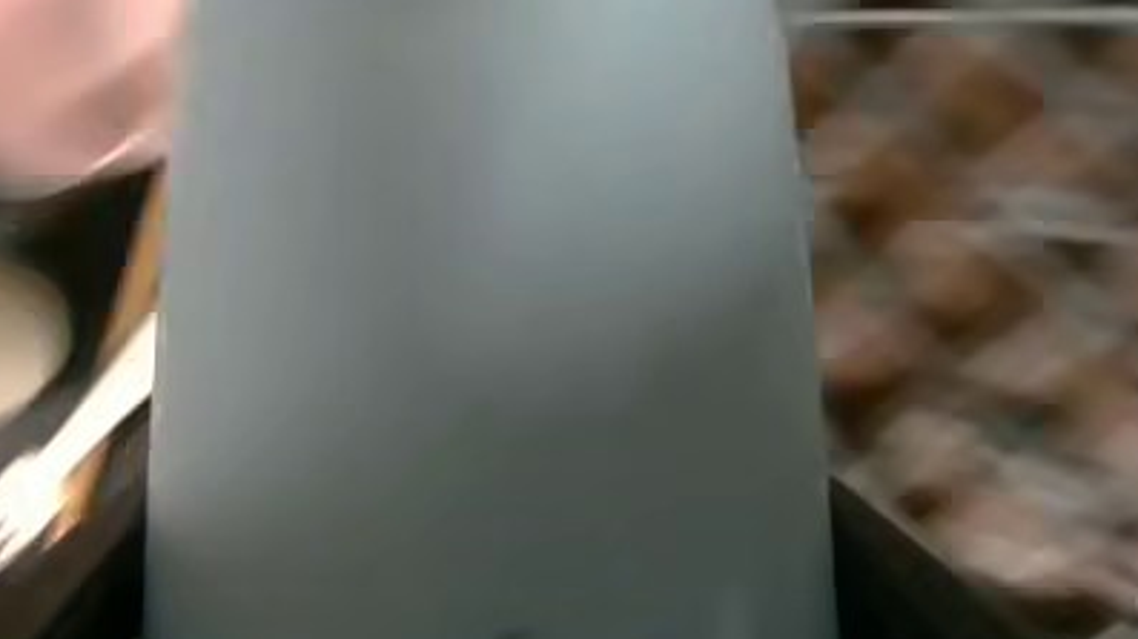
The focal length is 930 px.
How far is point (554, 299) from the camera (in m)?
0.071
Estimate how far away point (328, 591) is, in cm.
6.7
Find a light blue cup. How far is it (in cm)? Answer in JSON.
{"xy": [480, 187], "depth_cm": 7.3}
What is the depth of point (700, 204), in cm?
7.8
